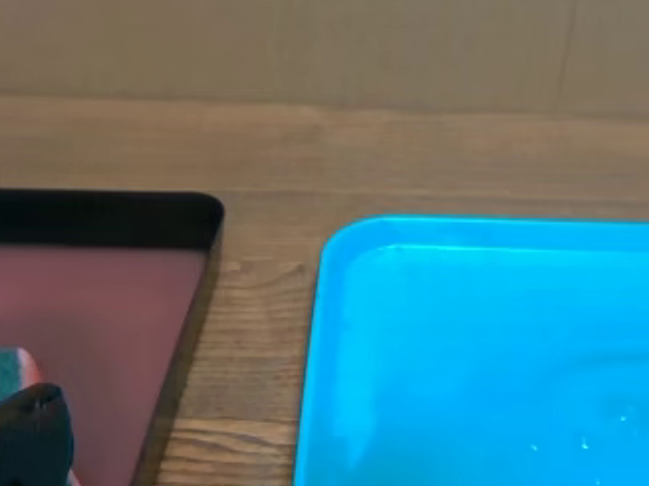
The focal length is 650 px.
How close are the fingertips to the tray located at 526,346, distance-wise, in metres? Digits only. 0.263
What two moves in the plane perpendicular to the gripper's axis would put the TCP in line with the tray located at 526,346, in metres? right 0.075 and down 0.152
